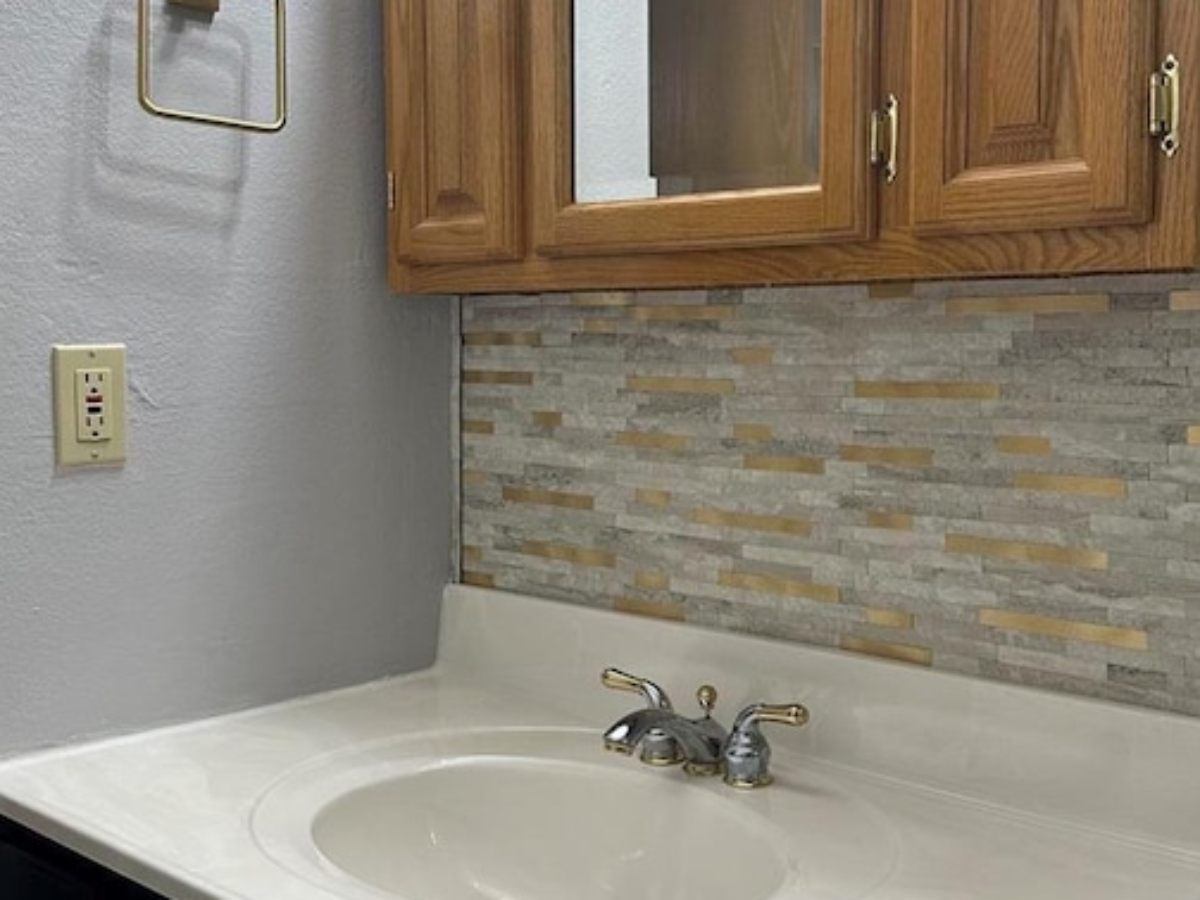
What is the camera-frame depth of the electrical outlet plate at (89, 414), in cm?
140.8
